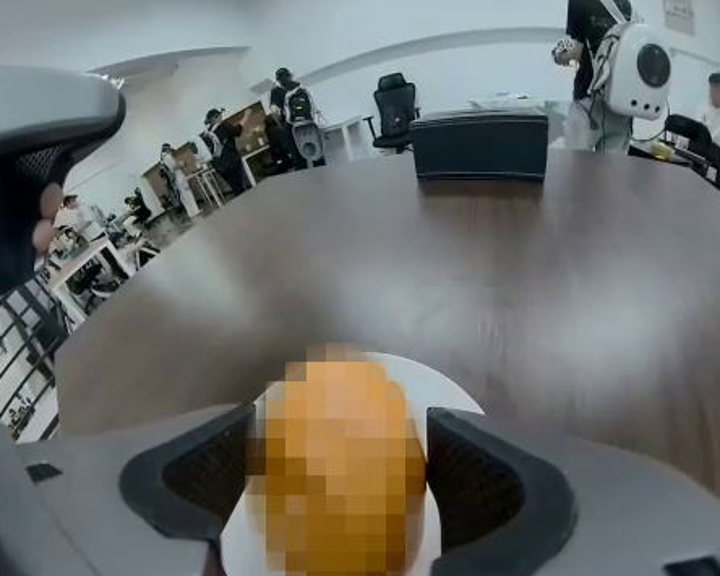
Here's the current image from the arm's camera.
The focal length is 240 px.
Is it the case that the black box at 479,143 is closer to the camera than the point at 297,326? Return a boolean. -> False
